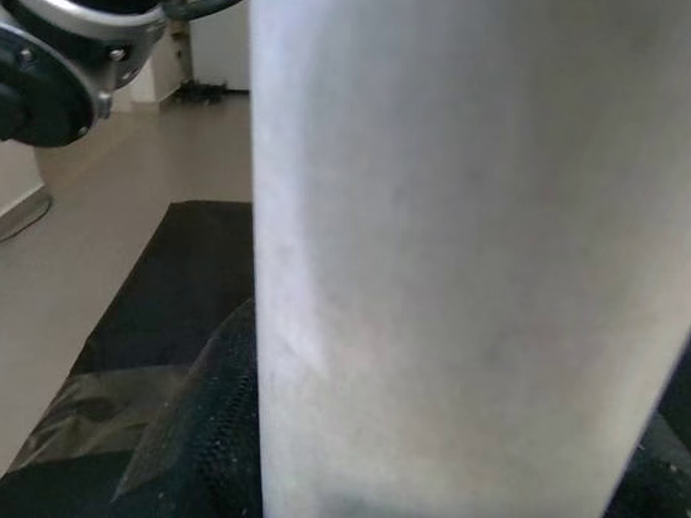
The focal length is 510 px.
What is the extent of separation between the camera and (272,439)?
6.0 cm

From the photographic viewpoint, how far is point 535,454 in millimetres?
55

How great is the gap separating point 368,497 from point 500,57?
0.046 metres

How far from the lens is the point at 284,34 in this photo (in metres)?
0.047

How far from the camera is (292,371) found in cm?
5.6

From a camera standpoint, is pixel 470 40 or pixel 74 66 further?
pixel 74 66

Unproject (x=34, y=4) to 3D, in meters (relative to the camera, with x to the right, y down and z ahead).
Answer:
(-0.124, -0.102, 0.198)

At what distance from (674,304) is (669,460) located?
0.89 inches

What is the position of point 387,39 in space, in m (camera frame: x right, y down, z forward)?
(0.004, -0.019, 0.043)

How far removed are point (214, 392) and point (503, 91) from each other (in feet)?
0.156

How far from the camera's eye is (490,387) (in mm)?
53

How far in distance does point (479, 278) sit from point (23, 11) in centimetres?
23.5

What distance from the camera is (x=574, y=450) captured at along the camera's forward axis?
56 mm

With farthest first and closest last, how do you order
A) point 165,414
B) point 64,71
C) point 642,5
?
point 64,71 → point 165,414 → point 642,5

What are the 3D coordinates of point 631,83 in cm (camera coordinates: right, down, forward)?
(2.4, -1.4, 4.1)

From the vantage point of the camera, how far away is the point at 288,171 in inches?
2.06

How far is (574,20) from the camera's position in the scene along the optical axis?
40 millimetres

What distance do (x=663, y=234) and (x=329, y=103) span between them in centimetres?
3.4

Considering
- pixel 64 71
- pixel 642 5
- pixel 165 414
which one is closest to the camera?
pixel 642 5

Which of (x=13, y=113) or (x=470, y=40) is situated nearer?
(x=470, y=40)

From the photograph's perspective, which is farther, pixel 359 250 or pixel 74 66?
pixel 74 66

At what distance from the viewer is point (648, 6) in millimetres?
39
